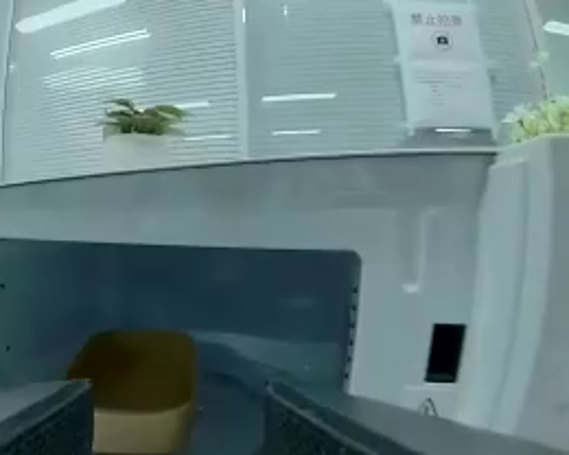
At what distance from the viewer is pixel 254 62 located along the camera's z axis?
42.16 inches

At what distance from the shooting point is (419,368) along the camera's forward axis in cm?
11.9

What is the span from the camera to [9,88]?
41.63 inches

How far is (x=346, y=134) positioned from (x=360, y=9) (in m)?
0.46

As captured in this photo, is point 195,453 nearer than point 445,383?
No

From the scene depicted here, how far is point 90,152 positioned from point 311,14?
952mm

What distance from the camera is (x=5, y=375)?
214 millimetres

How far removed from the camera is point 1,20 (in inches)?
41.00

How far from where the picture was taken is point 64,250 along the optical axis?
0.30m

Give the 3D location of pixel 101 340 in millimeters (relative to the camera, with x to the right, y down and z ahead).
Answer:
(-182, 121, 295)

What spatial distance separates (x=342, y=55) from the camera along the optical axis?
1075mm

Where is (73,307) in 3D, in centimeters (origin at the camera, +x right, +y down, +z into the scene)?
(-23.1, 9.4, 31.3)

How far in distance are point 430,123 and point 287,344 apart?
950 millimetres

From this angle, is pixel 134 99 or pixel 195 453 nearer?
pixel 195 453

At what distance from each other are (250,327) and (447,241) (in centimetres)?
34.1

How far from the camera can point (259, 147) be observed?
3.546ft

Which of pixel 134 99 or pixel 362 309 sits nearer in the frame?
pixel 362 309
